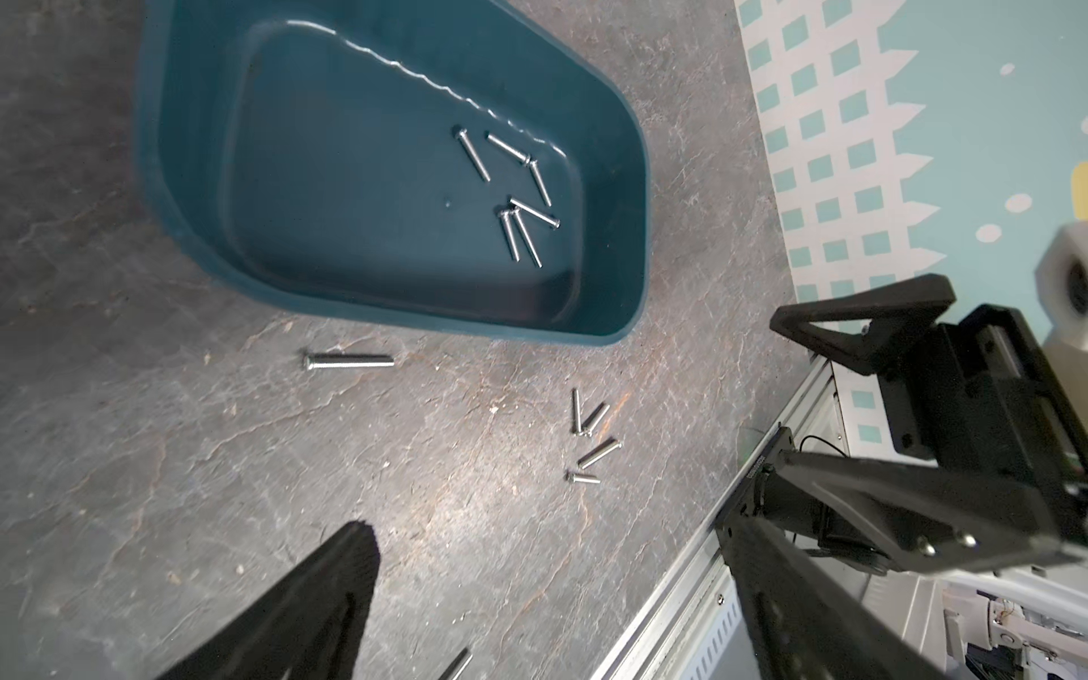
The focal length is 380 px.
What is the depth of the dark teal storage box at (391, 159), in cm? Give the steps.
Physical span ~ 25.0 cm
Edges: (137, 140), (647, 180)
Apparent span = sqrt((647 - 137)**2 + (180 - 140)**2) = 512 px
Depth = focal length * physical span / apparent span = 380 * 25.0 / 512 = 18.6 cm
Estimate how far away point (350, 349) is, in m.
0.203
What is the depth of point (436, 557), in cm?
22.3
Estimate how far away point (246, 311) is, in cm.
17.7
